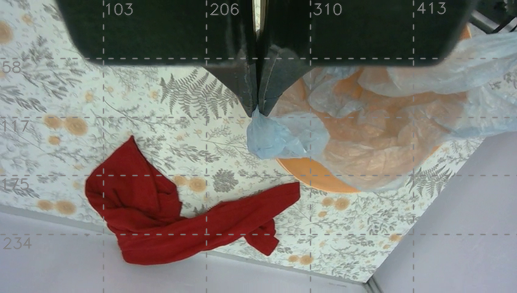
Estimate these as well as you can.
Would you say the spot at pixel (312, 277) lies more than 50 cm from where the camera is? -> yes
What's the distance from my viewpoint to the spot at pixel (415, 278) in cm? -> 71.6 cm.
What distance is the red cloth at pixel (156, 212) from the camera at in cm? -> About 58.1 cm.
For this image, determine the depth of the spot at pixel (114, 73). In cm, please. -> Depth: 46.5 cm.
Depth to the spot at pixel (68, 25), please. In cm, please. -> 3.1 cm, roughly.
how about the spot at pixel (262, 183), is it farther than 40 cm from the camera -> yes
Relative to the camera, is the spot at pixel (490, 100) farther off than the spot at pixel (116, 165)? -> no
